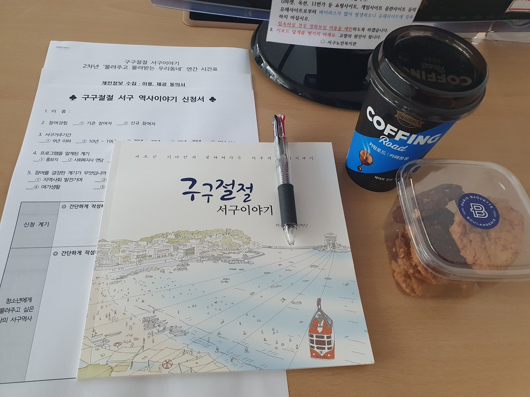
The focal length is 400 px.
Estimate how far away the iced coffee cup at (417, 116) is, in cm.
32.5
